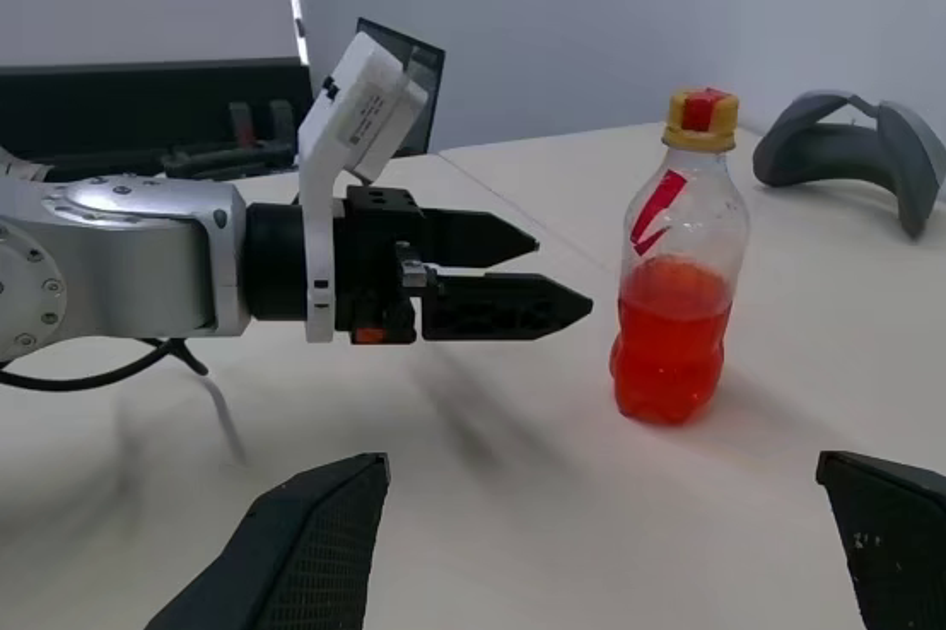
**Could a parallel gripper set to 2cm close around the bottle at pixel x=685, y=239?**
no

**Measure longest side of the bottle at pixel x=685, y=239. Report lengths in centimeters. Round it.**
About 16cm.

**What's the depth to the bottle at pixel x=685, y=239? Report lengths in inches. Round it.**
Estimated at 12in.

